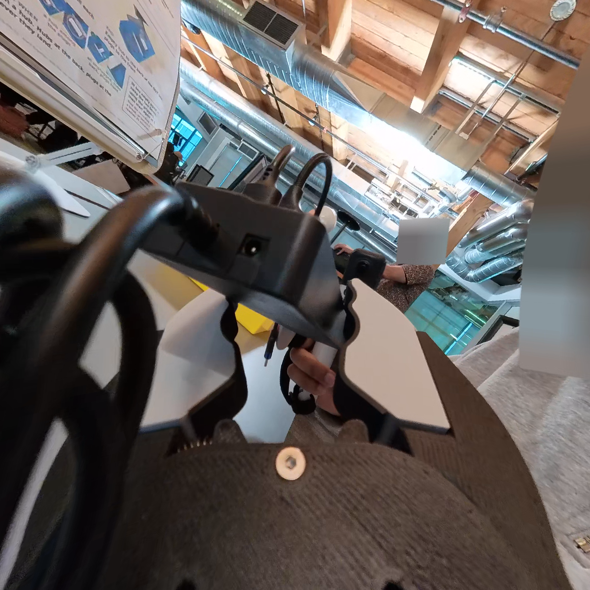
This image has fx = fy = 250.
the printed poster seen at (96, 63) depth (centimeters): 33.5
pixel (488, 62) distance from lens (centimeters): 226.5
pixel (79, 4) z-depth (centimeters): 30.4
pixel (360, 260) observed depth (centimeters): 30.3
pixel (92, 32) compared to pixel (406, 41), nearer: pixel (92, 32)
